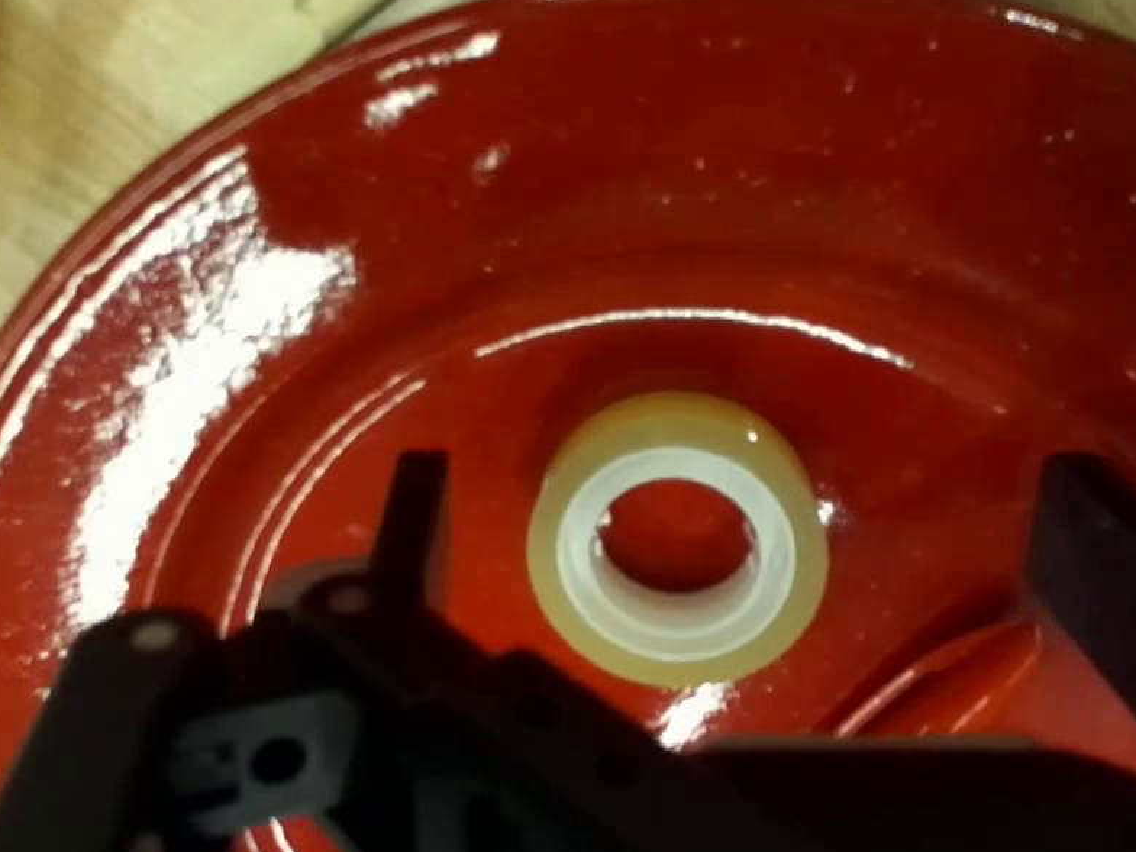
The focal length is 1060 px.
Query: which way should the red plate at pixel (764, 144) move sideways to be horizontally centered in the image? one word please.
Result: left
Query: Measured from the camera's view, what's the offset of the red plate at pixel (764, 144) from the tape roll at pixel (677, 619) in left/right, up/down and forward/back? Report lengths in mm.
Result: right 7 mm, up 69 mm, back 32 mm
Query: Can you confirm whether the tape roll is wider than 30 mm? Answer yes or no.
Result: yes
